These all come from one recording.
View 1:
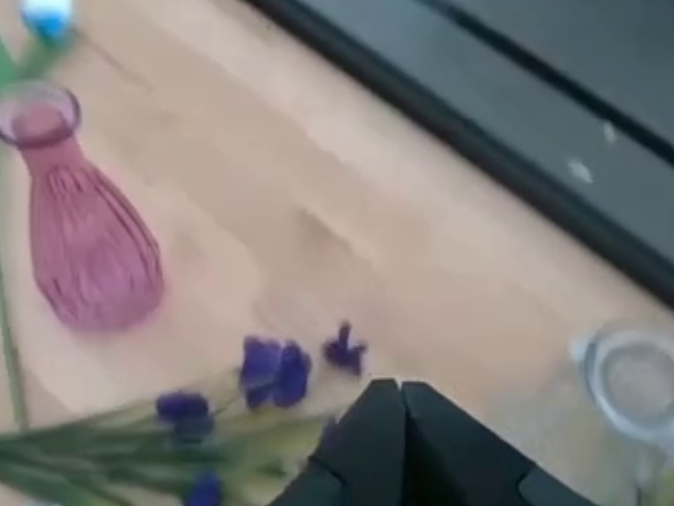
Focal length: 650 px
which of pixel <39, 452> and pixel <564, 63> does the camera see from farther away pixel <564, 63>
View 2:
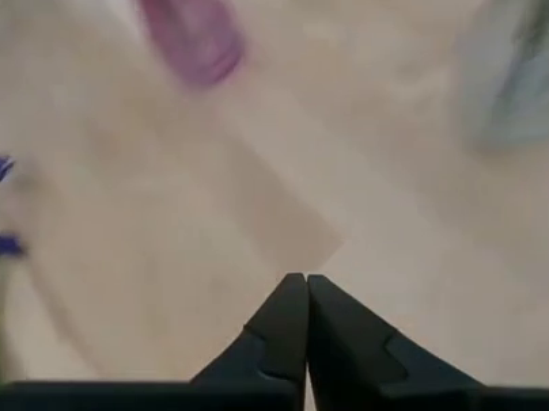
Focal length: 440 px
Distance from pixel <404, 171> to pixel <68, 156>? 28.1 cm
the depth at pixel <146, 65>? 39.7 cm
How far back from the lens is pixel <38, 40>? 44.7 cm
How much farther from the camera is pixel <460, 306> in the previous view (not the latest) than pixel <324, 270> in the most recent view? 13.7 cm
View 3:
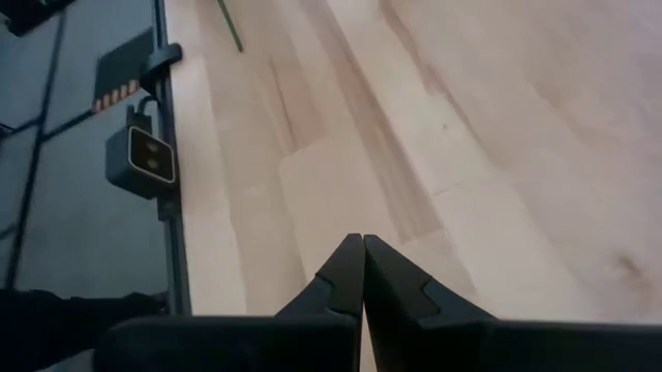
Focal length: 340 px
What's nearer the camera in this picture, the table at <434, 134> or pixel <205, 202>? the table at <434, 134>
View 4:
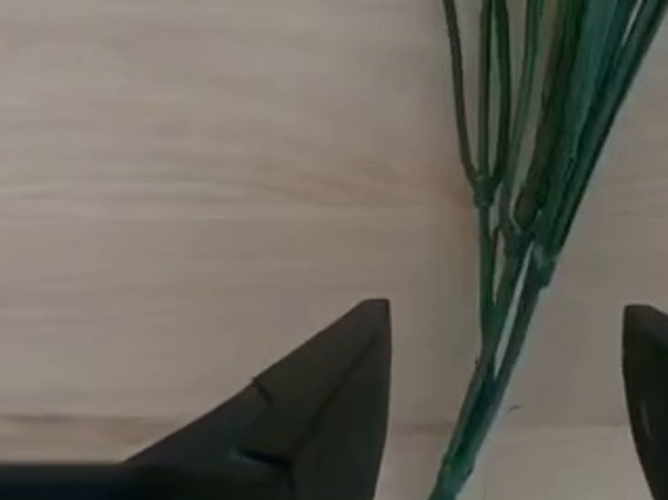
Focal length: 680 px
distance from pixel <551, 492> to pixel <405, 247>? 6.5 cm
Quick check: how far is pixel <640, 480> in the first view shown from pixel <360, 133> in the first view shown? 29.2 cm
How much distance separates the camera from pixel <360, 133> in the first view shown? 47.7 cm
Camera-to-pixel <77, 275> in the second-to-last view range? 142.5 cm
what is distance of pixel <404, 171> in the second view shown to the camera 28.8 cm
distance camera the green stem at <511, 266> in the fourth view 13.6 cm
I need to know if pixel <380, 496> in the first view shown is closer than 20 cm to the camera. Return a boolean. true
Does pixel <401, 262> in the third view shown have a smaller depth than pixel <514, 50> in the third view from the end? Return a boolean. true
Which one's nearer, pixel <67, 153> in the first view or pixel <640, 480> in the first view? pixel <67, 153> in the first view
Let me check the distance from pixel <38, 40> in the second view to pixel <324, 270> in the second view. 38.4 cm
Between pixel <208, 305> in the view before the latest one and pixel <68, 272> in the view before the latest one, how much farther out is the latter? 121.2 cm
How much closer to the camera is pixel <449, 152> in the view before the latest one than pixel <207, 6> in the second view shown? 14.9 cm
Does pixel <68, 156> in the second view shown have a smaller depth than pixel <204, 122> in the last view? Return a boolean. false
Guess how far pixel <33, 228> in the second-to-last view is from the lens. 166.7 cm
